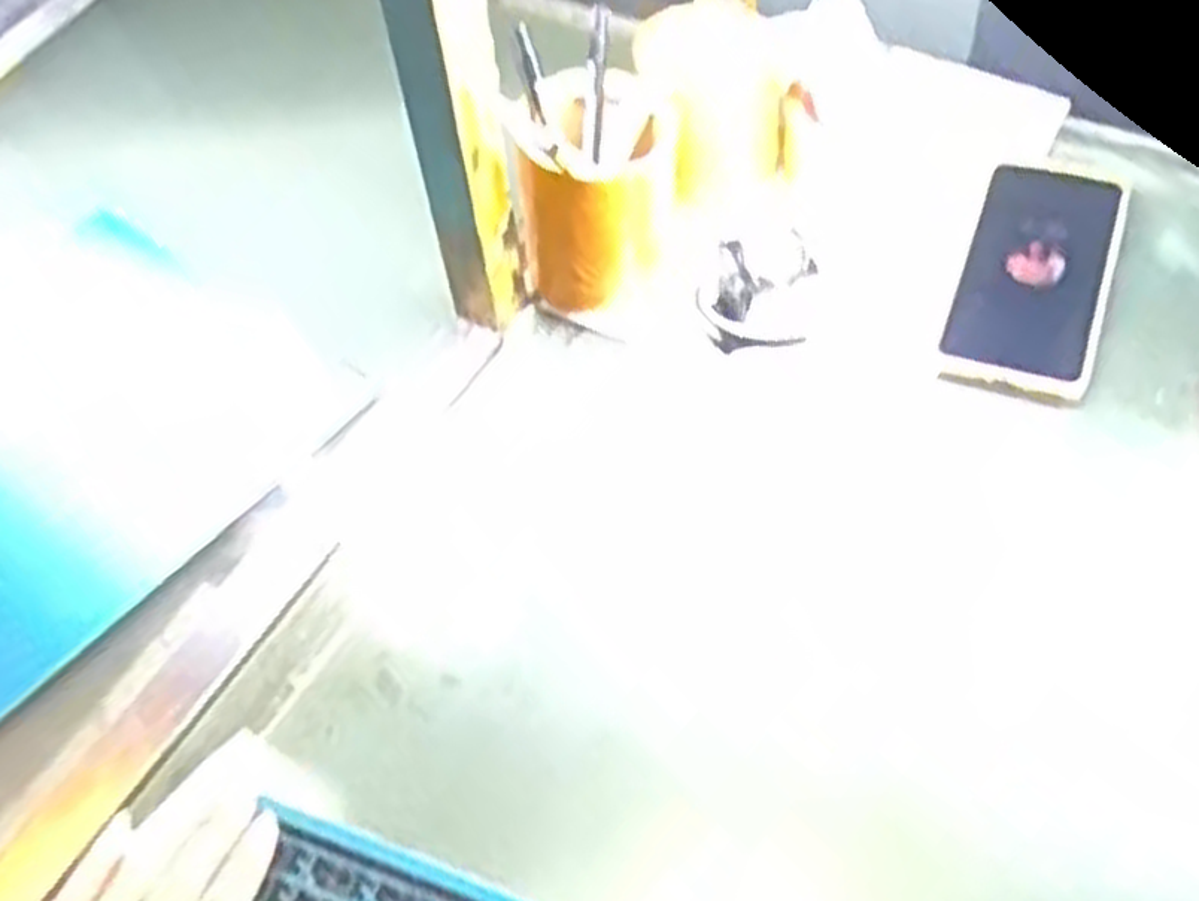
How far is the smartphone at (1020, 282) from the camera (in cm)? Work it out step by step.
Opposite edges: (1058, 167), (1008, 388)
Actual span parallel to the image plane: about 12.2 cm
Span in the image = sqrt((1058 - 1008)^2 + (388 - 167)^2) = 227 px
Focal length: about 1190 px
Distance = focal length * actual span / span in the image = 1190 * 12.2 / 227 = 64.0 cm
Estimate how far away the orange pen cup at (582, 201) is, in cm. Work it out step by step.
Opposite edges: (581, 66), (581, 313)
Actual span parallel to the image plane: about 13.4 cm
Span in the image = 313 - 66 = 247 px
Distance = focal length * actual span / span in the image = 1190 * 13.4 / 247 = 64.6 cm
